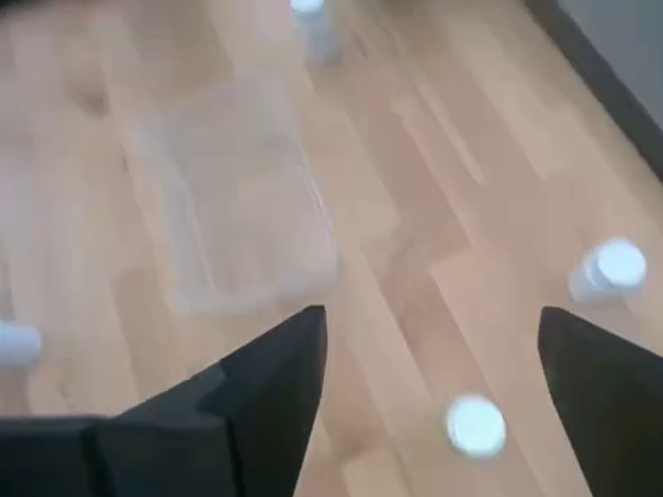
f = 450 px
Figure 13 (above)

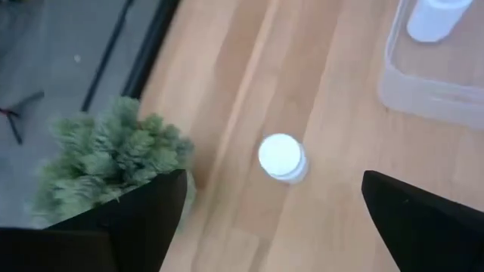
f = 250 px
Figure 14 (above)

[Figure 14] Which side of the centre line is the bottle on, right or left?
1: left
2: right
2: right
